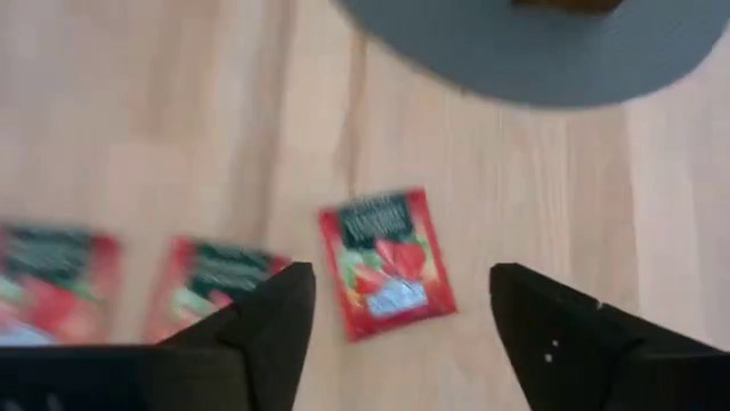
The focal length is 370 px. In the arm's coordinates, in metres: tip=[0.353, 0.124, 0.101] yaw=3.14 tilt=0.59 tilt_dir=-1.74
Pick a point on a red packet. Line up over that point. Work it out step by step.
Red packet: pixel (386, 264)
Where the gripper would land: (366, 276)
Gap right in the image ~ 0.012 m
Gap up in the image ~ 0.007 m
Image right, in the arm's axes = (cos(yaw), sin(yaw)) = (cos(3.14), sin(3.14)) = (-1.000, 0.002)
Image up, in the arm's axes = (-sin(yaw), cos(yaw)) = (-0.002, -1.000)
Move = gap right * image right + gap up * image up = 0.012 * (-1.000, 0.002) + 0.007 * (-0.002, -1.000) = (-0.012, -0.007) m
Goal = tip + move = (0.353, 0.124) + (-0.012, -0.007) = (0.341, 0.117) m
Distance to move = sqrt((-0.012)**2 + (-0.007)**2) = 0.014 m
Lined up before moving (within 0.02 m)? 0.014 < 0.02, so yes
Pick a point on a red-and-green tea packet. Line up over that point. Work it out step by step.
Red-and-green tea packet: pixel (59, 262)
Where the gripper would land: (366, 276)
Gap right in the image ~ -0.159 m
Gap up in the image ~ 0.006 m
Image right, in the arm's axes = (cos(yaw), sin(yaw)) = (cos(3.14), sin(3.14)) = (-1.000, 0.002)
Image up, in the arm's axes = (-sin(yaw), cos(yaw)) = (-0.002, -1.000)
Move = gap right * image right + gap up * image up = -0.159 * (-1.000, 0.002) + 0.006 * (-0.002, -1.000) = (0.159, -0.006) m
Goal = tip + move = (0.353, 0.124) + (0.159, -0.006) = (0.512, 0.118) m
Distance to move = sqrt(0.159**2 + (-0.006)**2) = 0.159 m
Lined up before moving (within 0.02 m)? 0.159 >= 0.02, so no
